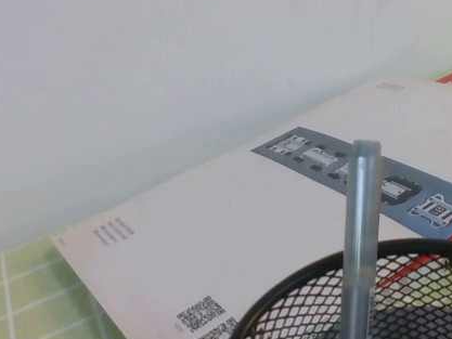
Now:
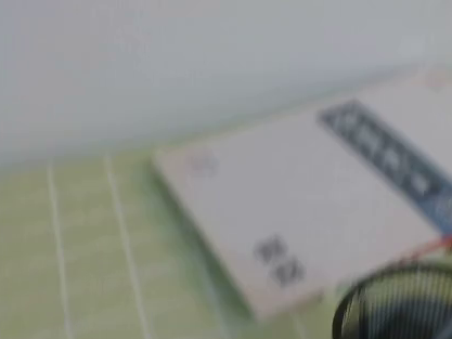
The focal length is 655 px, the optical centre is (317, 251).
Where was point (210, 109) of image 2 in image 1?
[126, 177]
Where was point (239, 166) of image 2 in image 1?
[158, 227]
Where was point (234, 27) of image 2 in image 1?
[128, 67]
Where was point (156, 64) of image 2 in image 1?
[41, 131]
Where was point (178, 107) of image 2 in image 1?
[84, 182]
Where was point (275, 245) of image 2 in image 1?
[206, 310]
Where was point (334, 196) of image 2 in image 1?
[281, 232]
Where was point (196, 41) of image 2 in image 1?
[84, 93]
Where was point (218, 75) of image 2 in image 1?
[124, 131]
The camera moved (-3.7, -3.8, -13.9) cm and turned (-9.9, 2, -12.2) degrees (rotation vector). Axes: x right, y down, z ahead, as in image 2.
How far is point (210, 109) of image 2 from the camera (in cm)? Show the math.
Match in image 1: (126, 177)
Lens distortion: small
Corrected for the turn = (126, 177) rotated by (9.9, -2, 12.2) degrees = (126, 14)
Shift in y = 14 − 109 = -95 px
Pixels from centre = 14 − 251 = -237 px
Depth = (focal length × move down − pixels from centre × move ahead) ÷ shift = (655 × (-3.8) − (-237) × (-13.9)) ÷ (-95) = (-2489 − 3294.3) ÷ (-95) = -5783.3 ÷ (-95) = 60.9 cm
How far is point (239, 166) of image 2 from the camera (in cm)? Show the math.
Match in image 1: (158, 227)
Lens distortion: small
Corrected for the turn = (158, 227) rotated by (9.9, -2, 12.2) degrees = (150, 75)
Shift in y = 75 − 166 = -91 px
Pixels from centre = 75 − 251 = -176 px
Depth = (focal length × move down − pixels from centre × move ahead) ÷ shift = (655 × (-3.8) − (-176) × (-13.9)) ÷ (-91) = (-2489 − 2446.4) ÷ (-91) = -4935.4 ÷ (-91) = 54.2 cm
